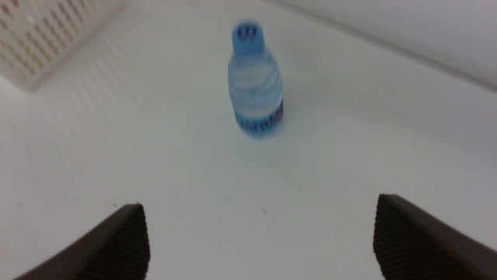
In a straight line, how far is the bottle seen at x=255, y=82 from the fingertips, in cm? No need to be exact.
Looks like 29 cm.
